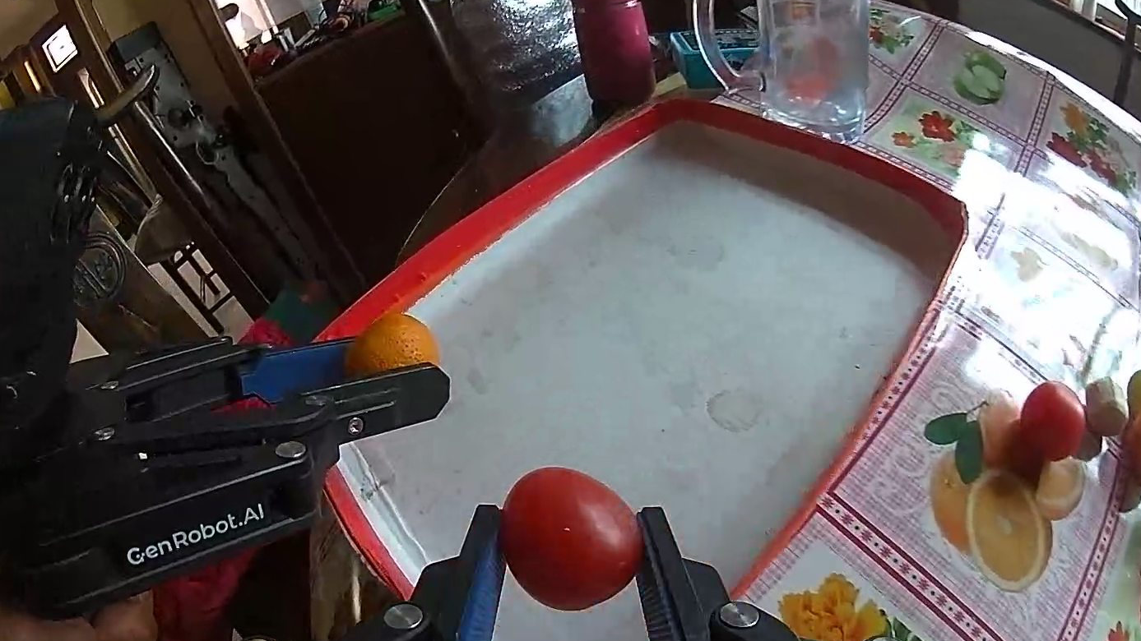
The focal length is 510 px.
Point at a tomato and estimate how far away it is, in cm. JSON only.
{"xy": [573, 545], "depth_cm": 10.3}
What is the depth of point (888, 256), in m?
0.212
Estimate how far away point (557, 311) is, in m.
0.235
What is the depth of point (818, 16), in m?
0.221
